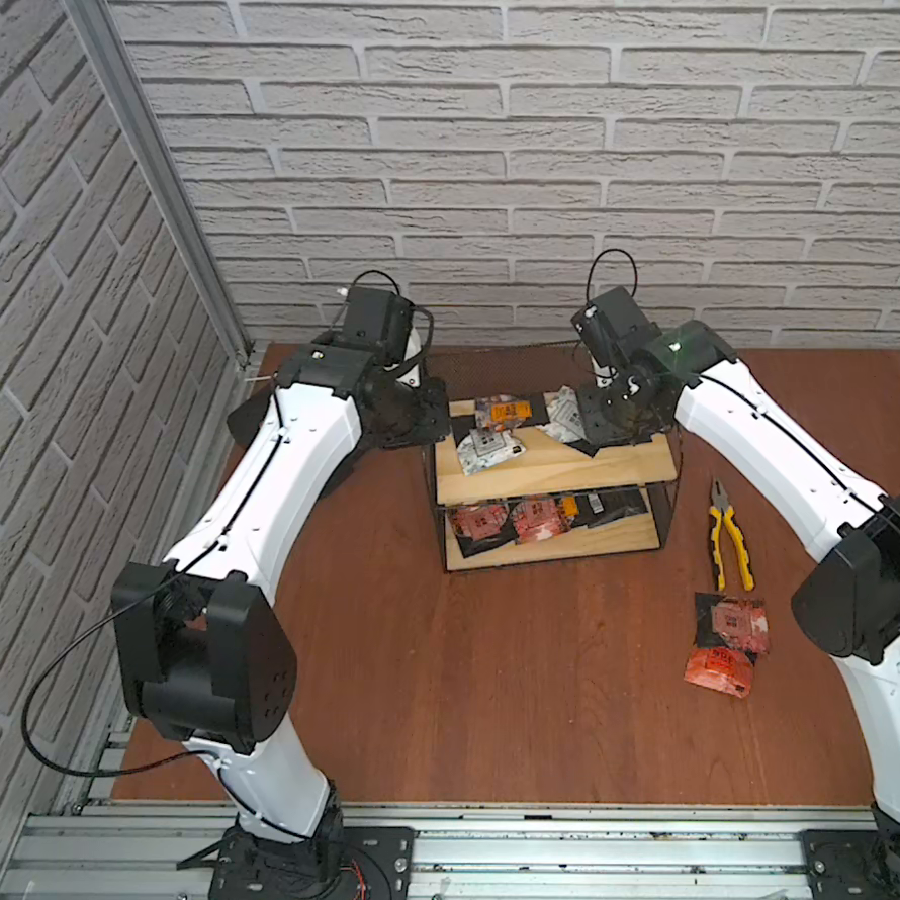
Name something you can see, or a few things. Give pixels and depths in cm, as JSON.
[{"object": "red tea bag lower shelf", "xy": [472, 521], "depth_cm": 99.4}, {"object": "black tea bag lower shelf", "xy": [595, 507], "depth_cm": 101.0}]
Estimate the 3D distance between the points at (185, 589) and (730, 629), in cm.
65.6
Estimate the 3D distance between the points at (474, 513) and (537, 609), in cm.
15.8
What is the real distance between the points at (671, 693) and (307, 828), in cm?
42.9
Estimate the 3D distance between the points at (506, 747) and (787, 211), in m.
0.819
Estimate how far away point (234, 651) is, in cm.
45.0
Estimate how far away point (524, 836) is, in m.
0.784
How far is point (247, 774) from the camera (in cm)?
53.9
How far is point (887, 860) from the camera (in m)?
0.679
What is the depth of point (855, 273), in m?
1.150
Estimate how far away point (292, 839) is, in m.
0.621
